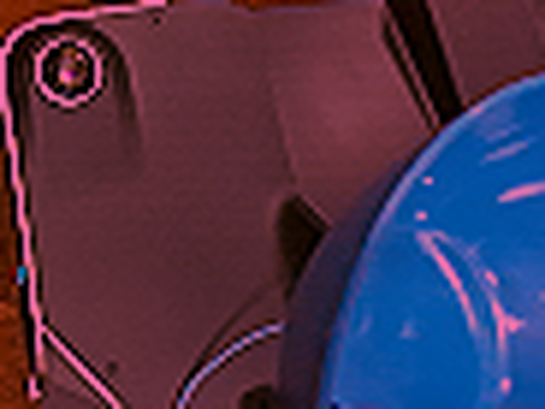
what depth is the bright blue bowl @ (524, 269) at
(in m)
That's 0.209 m.
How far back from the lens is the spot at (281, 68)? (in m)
0.488 m from the camera.
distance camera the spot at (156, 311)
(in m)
Looks like 0.410 m.
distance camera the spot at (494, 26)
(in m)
0.601 m from the camera.
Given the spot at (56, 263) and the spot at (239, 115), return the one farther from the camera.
It's the spot at (239, 115).
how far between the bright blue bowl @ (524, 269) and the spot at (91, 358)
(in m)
They're about 0.297 m apart.
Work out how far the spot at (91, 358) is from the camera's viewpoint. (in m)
Maybe 0.386 m.
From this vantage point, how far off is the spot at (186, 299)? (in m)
Close to 0.419 m.
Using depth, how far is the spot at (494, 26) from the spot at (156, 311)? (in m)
Around 0.461 m.
